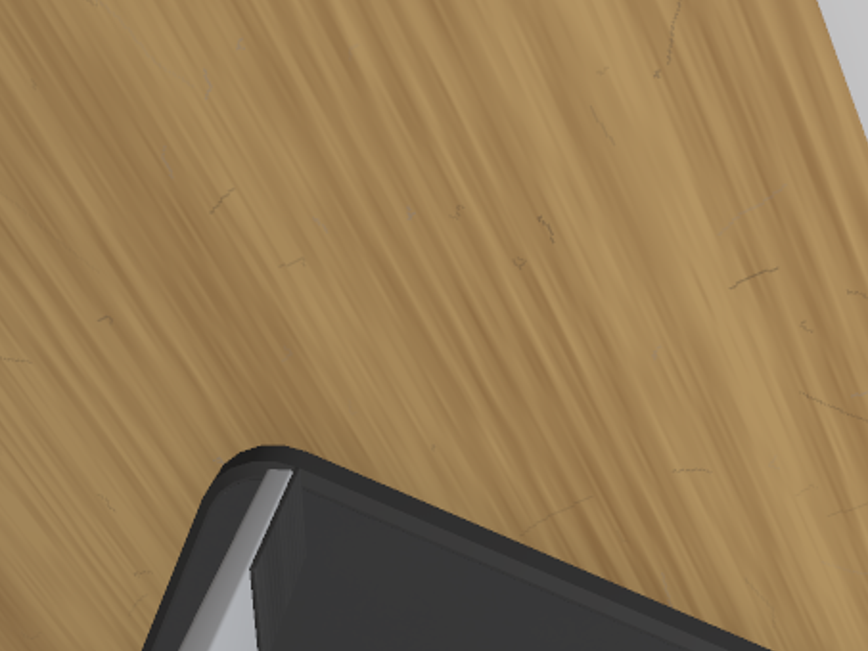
Projected onto the approach axis, the distance from the fingertips to the spot at pixel <389, 418> comes to 2.4 cm.
The forward distance from the fingertips along the tool axis to the spot at pixel <685, 313> is 2.4 cm.
Relative to the gripper's fingertips, the spot at pixel <106, 393> is positioned 8.6 cm to the left, 0.5 cm up and 2.4 cm forward.
Measured left/right from the fingertips, the spot at pixel <685, 313> sits 0.4 cm to the left.
The arm's lateral step to align the jaws with the spot at pixel <389, 418> is 4.5 cm to the left.
